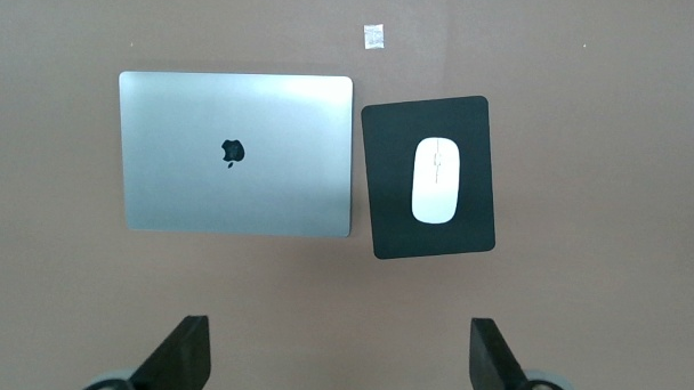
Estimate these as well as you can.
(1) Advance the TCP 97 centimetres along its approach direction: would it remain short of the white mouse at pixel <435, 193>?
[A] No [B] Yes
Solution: [A] No
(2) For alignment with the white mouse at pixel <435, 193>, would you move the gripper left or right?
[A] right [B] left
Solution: [A] right
